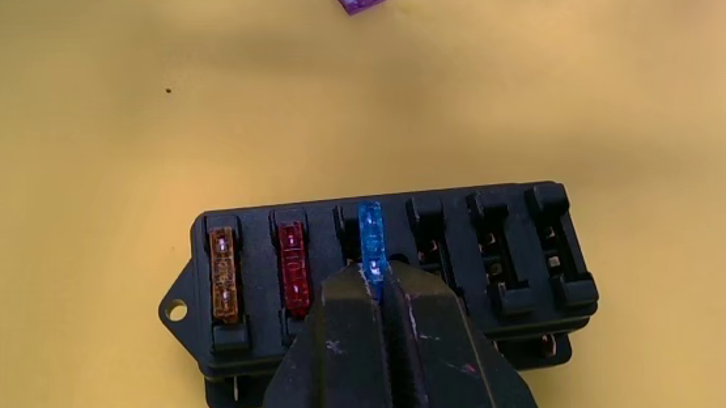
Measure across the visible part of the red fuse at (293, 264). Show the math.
Actual span ≈ 2.3 cm
Edges: (289, 222), (299, 318)
Apparent span = √((299 - 289)² + (318 - 222)²) = 97 px
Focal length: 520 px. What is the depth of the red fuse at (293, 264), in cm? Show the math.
Depth = focal length × actual span / apparent span = 520 × 2.3 / 97 = 12.3 cm
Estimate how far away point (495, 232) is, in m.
0.128
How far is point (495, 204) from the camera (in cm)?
12.5
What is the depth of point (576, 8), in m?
0.209
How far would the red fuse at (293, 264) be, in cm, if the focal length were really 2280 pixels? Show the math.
Depth = focal length × actual span / apparent span = 2280 × 2.3 / 97 = 54.1 cm
